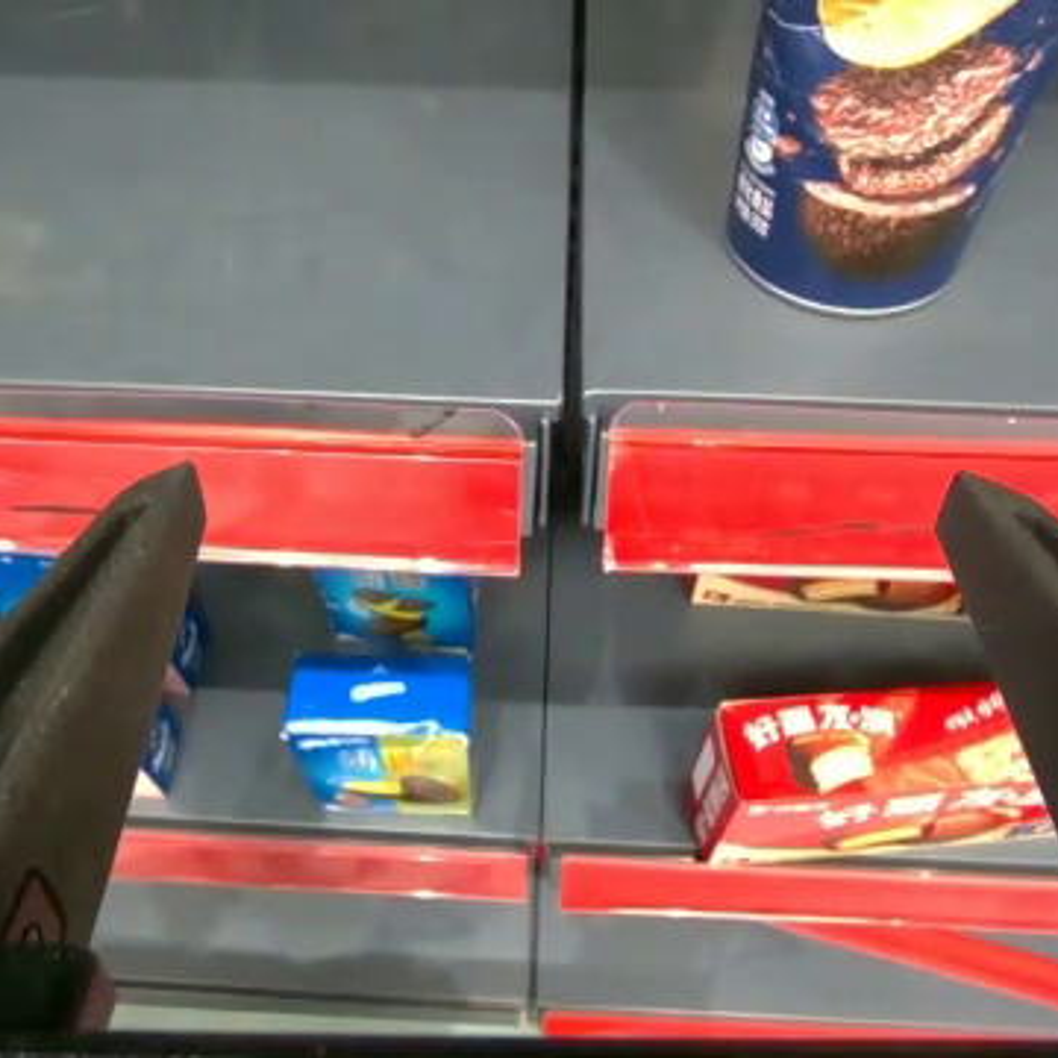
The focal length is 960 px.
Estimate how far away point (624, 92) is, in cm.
32.1
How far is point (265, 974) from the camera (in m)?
0.691
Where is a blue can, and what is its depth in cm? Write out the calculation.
Pixel: (897, 83)
Edges: (746, 125), (1004, 163)
Size in the image = √((1004 - 746)² + (163 - 125)²) = 261 px
Actual size ≈ 6.3 cm
Depth = focal length · actual size / size in the image = 960 · 6.3 / 261 = 23.2 cm
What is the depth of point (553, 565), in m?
0.681
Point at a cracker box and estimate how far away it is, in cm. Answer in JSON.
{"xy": [839, 774], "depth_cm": 49.9}
